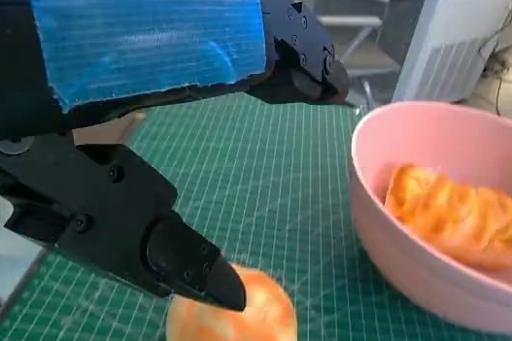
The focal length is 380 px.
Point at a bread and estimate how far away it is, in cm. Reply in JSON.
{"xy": [208, 337], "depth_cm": 19.0}
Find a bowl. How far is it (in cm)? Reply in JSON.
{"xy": [480, 148], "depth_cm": 32.5}
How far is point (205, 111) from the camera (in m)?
0.450
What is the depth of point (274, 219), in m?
0.326
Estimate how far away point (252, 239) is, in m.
0.306
